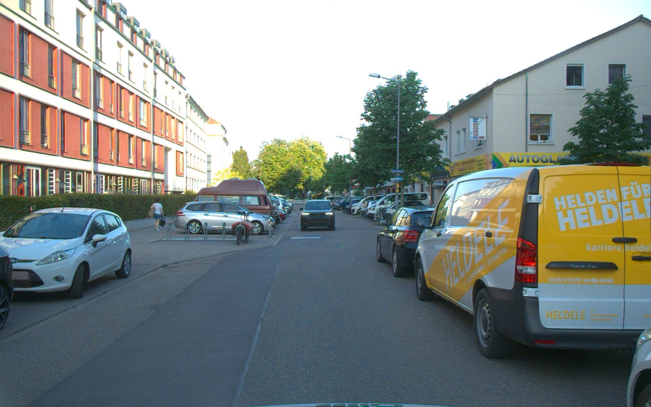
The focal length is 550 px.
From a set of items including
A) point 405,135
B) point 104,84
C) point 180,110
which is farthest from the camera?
point 180,110

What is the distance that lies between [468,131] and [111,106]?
27411mm

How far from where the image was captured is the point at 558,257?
4712mm

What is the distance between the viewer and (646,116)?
3343 cm

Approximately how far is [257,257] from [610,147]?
2158cm

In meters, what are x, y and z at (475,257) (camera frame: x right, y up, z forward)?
(1.57, -0.60, 5.94)

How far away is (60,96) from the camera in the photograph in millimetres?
33845

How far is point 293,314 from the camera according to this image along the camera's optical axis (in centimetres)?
750

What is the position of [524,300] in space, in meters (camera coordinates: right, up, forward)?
(1.66, -0.82, 4.72)

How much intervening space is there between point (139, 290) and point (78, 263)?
1.46 meters

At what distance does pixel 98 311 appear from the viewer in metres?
8.51

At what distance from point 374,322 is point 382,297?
1763mm

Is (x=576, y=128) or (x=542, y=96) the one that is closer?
(x=576, y=128)

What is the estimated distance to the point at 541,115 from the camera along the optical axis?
33222mm

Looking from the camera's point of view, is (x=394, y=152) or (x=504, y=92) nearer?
(x=504, y=92)

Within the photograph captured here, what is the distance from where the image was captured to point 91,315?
8.18 m

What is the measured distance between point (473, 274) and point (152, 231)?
23.0 meters

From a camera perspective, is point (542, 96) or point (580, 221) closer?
point (580, 221)

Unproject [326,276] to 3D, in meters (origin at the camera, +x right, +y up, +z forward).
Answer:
(-0.10, -1.52, 11.33)

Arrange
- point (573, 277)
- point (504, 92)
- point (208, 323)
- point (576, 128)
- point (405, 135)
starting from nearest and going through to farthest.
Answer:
point (573, 277) < point (208, 323) < point (576, 128) < point (504, 92) < point (405, 135)

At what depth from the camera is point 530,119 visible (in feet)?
109

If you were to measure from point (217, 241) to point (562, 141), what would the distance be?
2243cm

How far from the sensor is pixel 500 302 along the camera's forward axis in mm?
5342
